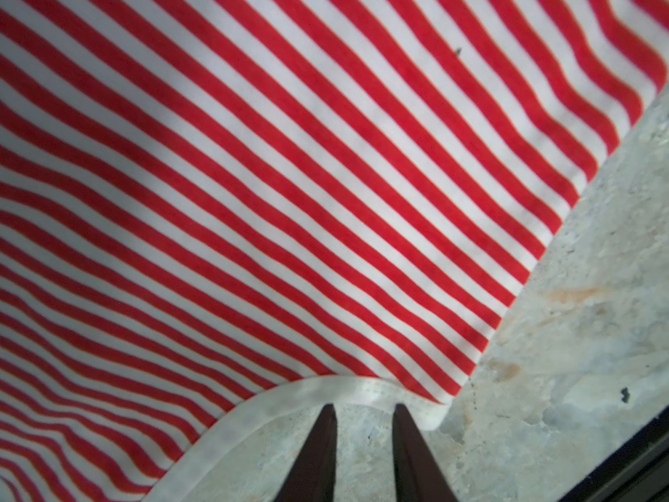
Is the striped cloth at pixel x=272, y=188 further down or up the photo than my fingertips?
In the photo, the striped cloth at pixel x=272, y=188 appears further up.
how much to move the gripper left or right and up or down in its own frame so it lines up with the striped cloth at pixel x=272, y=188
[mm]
Shift 30 mm left and 64 mm up.
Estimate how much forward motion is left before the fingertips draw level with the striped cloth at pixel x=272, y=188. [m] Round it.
Around 0.03 m forward.
